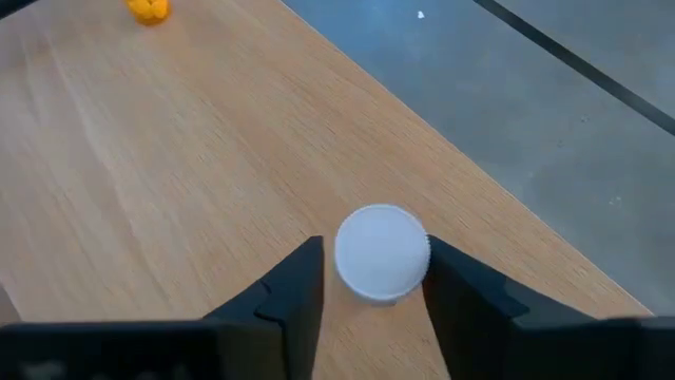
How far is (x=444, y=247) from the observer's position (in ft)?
0.313

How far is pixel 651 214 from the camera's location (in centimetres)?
108.5

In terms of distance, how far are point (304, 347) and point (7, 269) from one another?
0.521 ft

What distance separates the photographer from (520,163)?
114.6 cm

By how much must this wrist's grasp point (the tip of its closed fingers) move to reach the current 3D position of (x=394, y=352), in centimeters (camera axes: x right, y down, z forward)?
(1.0, 4.7, 3.0)

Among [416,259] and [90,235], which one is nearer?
[416,259]

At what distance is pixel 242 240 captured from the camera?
15.5cm

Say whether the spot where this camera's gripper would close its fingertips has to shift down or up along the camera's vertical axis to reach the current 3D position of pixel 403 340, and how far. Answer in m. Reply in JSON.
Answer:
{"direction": "down", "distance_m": 0.043}

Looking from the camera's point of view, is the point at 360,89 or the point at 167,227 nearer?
the point at 167,227

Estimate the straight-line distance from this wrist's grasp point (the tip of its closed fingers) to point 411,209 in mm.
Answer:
56

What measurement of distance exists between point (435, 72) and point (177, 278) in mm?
1292

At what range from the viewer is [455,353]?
0.264 ft

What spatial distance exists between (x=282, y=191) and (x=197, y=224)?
41 millimetres

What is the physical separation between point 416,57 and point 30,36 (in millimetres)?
1264

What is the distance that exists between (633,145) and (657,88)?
0.929 feet

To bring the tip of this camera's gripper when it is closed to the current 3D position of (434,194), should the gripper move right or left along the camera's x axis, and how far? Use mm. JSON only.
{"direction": "right", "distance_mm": 32}

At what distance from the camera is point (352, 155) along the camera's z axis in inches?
6.68

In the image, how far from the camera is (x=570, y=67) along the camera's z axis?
1283 millimetres

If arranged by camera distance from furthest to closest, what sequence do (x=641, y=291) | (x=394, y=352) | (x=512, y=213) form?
(x=641, y=291), (x=512, y=213), (x=394, y=352)

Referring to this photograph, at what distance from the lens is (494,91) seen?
1.241 metres

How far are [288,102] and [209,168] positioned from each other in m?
0.053

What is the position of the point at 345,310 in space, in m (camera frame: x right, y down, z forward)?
(0.000, 0.051, 0.144)

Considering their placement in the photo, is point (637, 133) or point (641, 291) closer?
point (641, 291)

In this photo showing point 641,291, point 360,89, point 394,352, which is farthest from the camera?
point 641,291

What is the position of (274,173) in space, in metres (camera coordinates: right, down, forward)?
(-0.034, -0.008, 0.166)

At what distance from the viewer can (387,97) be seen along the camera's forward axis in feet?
0.597

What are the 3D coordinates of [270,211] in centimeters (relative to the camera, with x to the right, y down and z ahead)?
(-3.5, 1.0, 16.0)
